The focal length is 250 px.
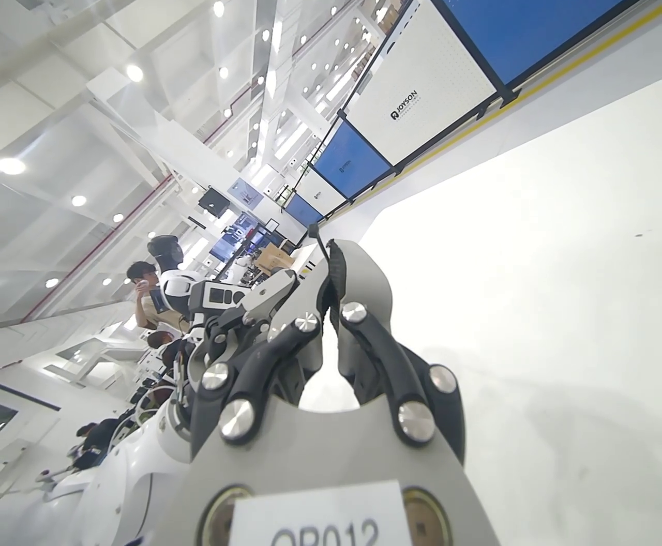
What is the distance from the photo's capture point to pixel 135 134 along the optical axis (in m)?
3.375

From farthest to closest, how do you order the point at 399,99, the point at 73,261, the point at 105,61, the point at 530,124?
the point at 73,261
the point at 105,61
the point at 399,99
the point at 530,124

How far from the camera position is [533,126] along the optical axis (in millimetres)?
1412

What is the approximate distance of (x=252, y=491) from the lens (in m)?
0.047

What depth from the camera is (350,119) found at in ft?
9.121

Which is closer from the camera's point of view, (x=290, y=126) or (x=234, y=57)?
(x=234, y=57)

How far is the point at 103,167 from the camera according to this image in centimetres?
391.8

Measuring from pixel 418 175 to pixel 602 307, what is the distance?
248.9cm

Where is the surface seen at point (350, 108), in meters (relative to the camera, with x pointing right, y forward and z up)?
(0.186, 2.680, 1.775)

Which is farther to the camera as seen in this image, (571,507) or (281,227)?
(281,227)

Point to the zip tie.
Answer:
(317,240)

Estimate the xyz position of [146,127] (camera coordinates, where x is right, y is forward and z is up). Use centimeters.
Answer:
(-276.5, 335.4, 197.9)

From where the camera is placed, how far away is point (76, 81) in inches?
108.49

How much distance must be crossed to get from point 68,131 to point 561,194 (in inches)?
210.75

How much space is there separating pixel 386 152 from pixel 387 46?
101.2 cm

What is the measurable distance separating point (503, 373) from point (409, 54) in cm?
264.8

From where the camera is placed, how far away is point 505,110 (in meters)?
1.787

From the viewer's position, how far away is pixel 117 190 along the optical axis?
431.6 centimetres
